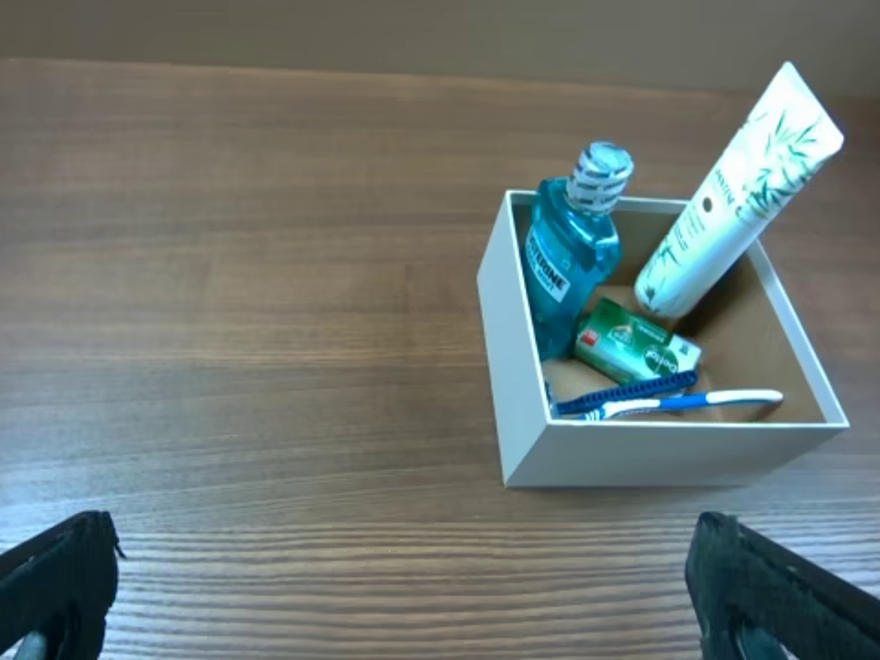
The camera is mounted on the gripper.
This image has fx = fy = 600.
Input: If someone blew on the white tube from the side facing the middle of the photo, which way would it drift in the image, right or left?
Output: Right.
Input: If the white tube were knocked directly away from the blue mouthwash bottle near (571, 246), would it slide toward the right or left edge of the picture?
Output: Right.
